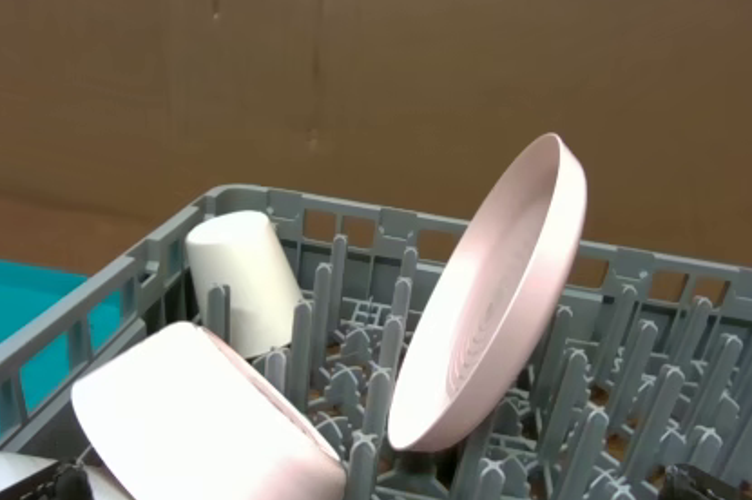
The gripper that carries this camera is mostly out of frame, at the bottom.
The depth of the pink plate at x=508, y=269 is 35.4 centimetres.
